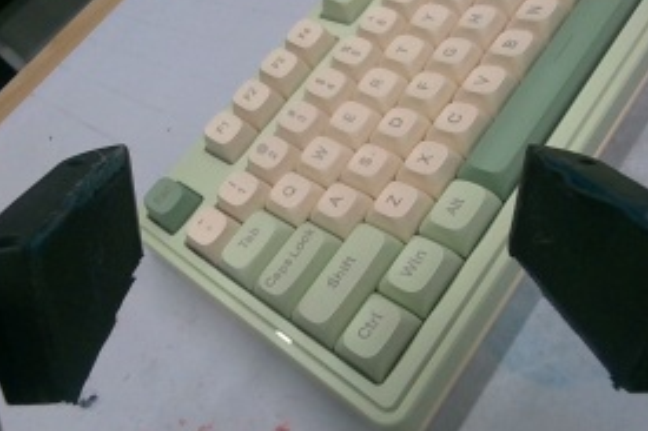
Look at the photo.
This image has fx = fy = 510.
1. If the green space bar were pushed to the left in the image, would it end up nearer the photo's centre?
Yes.
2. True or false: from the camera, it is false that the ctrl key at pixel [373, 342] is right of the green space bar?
True.
